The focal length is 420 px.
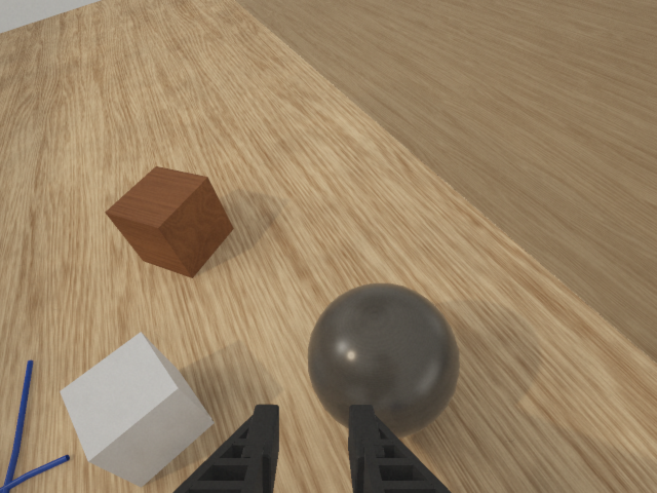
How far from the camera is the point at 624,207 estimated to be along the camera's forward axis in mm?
1436

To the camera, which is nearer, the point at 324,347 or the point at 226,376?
the point at 324,347

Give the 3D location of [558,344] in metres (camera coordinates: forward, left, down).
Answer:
(0.210, -0.116, 0.049)

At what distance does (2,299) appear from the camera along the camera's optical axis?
308 mm

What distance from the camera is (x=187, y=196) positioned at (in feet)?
0.877

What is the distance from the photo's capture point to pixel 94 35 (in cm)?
72.5

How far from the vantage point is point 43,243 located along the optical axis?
0.345m

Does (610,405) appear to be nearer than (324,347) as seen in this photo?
No

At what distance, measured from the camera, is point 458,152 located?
1804mm

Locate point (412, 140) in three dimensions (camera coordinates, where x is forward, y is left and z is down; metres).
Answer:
(1.926, -0.388, -0.493)

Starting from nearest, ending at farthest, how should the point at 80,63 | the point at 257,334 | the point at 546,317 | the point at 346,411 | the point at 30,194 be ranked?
the point at 346,411
the point at 546,317
the point at 257,334
the point at 30,194
the point at 80,63

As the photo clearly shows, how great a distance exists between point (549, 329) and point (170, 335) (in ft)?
0.713

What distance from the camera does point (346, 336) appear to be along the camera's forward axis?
16.2cm

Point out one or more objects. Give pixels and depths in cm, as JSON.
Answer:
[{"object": "cube", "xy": [172, 220], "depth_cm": 26.0}, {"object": "block", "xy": [134, 412], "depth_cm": 18.0}, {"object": "ball", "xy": [384, 356], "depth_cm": 15.4}]

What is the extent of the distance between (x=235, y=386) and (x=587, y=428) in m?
0.170

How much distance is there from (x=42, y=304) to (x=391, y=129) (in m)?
1.890

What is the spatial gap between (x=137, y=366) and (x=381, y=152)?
241mm

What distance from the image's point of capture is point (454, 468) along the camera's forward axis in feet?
0.594
